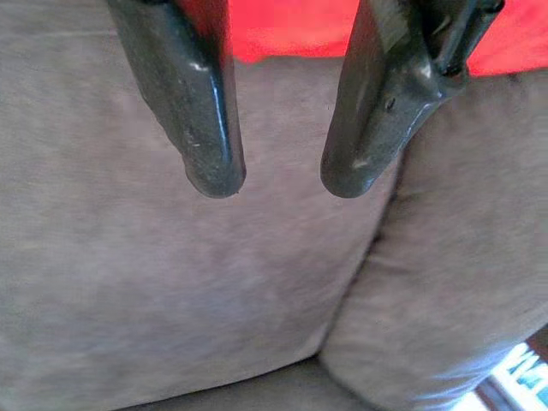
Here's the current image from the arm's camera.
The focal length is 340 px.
(1) Depth reading at pixel (343, 206), in centimetres? Roughly is fine. Number only.
Solution: 38
(2) Depth reading at pixel (269, 235), in centimetres? Roughly is fine. Number only.
Solution: 36
(3) Depth reading at pixel (202, 337), in centimetres? Roughly is fine. Number only.
Solution: 43
(4) Depth reading at pixel (461, 170), in centimetres? Roughly is fine. Number only.
Solution: 33
(5) Depth reading at pixel (57, 46), in centimetres? Roughly is fine. Number only.
Solution: 26
